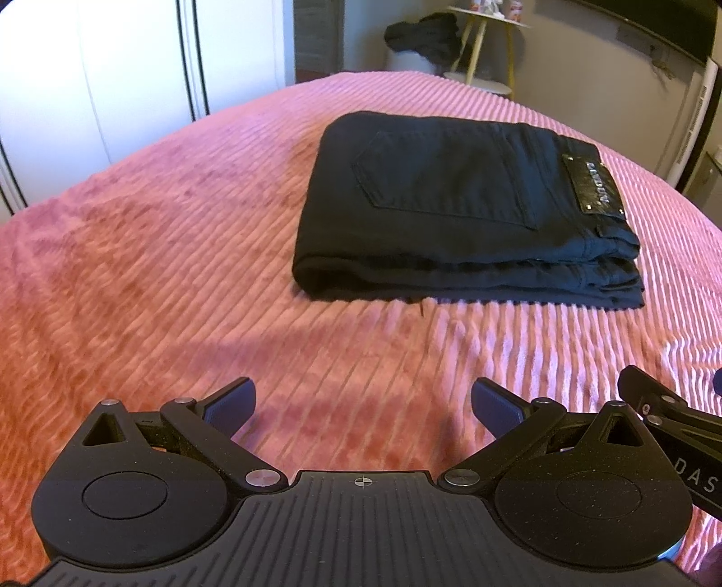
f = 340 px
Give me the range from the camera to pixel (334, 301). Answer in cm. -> Somewhere near 24.4 cm.
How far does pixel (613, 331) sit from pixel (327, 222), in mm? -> Straight line: 248 mm.
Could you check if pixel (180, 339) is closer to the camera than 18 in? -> yes
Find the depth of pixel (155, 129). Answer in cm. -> 108.7 cm or so.
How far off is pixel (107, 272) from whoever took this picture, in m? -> Somewhere near 0.267 m.
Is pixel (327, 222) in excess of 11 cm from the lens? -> yes
